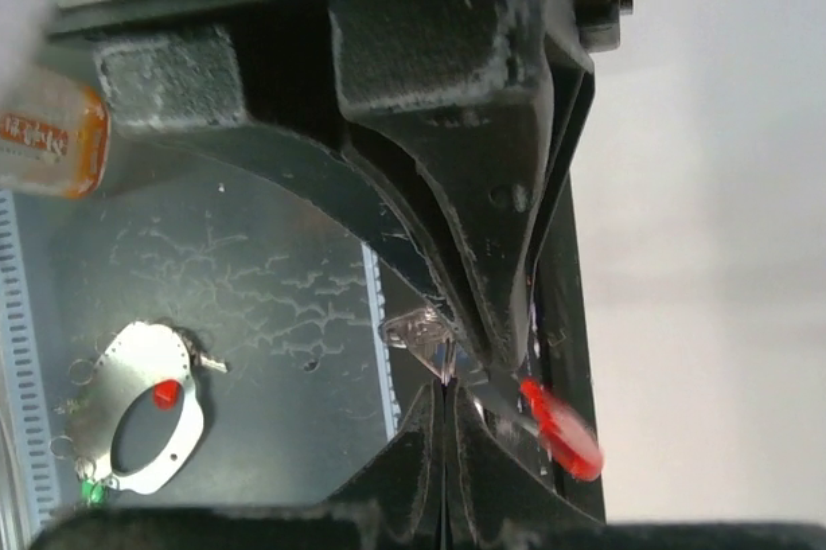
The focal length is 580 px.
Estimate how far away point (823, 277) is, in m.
0.40
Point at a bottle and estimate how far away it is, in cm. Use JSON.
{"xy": [39, 155], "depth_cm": 43.3}
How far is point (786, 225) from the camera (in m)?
0.40
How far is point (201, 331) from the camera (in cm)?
49.4
